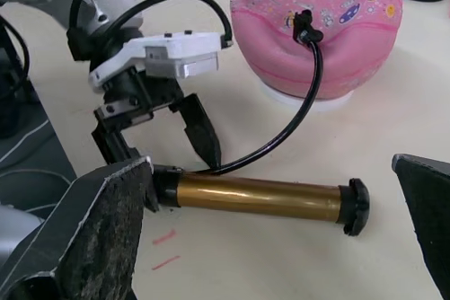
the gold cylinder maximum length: 127 millimetres
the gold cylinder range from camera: 279 millimetres
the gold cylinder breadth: 25 millimetres
